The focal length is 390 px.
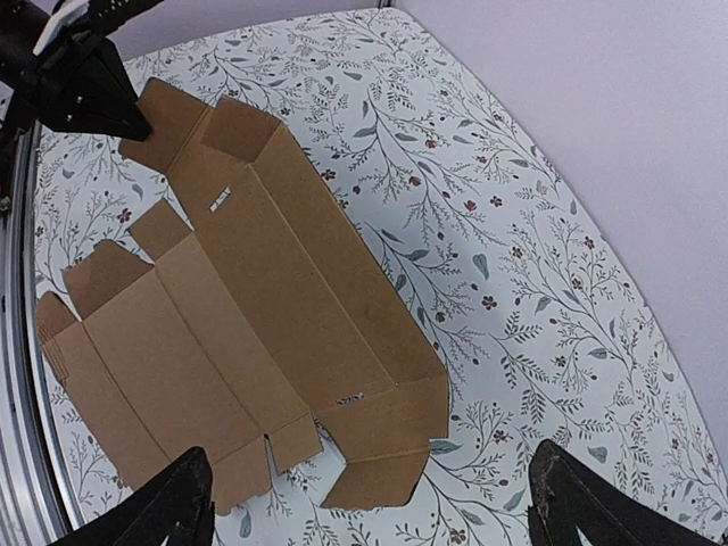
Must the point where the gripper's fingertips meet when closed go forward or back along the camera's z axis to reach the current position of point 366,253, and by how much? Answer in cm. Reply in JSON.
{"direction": "forward", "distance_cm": 13.4}

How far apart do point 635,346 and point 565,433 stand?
0.536 ft

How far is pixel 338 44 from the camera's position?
0.58 metres

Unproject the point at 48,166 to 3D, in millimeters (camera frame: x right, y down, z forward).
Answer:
(-447, -147, 405)

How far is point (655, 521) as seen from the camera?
4.8cm

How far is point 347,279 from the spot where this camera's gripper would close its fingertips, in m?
0.16

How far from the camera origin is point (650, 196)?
39.2 centimetres

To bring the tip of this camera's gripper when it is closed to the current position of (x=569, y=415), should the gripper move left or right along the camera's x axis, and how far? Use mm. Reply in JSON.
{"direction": "right", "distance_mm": 218}

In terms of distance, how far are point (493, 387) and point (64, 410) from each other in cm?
43.6

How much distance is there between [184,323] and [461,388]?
26.1cm

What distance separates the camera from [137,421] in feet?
0.86

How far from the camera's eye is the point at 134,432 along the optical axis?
0.26 meters

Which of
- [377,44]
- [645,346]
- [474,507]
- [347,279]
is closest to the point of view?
[347,279]

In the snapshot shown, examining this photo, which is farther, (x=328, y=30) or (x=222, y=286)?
(x=328, y=30)

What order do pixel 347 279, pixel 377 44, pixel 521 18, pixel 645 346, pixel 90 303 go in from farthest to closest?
pixel 377 44, pixel 521 18, pixel 645 346, pixel 90 303, pixel 347 279

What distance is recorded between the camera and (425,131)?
50.9cm

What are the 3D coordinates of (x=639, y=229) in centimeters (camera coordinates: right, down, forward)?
(36.1, -5.5, 42.2)

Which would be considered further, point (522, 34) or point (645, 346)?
point (522, 34)

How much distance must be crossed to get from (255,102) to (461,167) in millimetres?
297

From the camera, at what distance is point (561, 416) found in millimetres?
358

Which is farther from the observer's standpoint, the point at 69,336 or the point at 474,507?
the point at 474,507

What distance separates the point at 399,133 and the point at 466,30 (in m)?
0.27

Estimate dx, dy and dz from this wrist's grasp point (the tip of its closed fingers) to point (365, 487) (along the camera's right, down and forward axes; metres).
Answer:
(-0.001, 0.110, 0.167)

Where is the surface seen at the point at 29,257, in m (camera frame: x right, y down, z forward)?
(-0.409, -0.016, 0.347)

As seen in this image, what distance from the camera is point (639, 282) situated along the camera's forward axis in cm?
44.5

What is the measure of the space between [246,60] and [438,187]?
370 millimetres

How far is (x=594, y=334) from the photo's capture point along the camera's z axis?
0.41 meters
